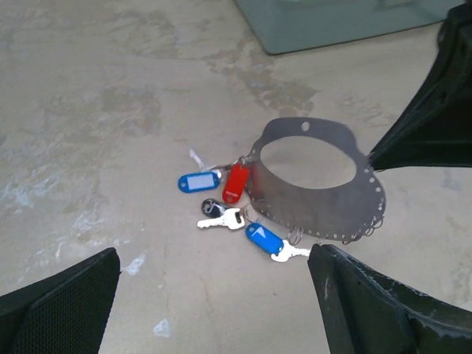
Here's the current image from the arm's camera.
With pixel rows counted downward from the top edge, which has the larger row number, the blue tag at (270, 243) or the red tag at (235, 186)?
the blue tag

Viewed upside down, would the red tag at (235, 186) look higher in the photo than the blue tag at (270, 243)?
no

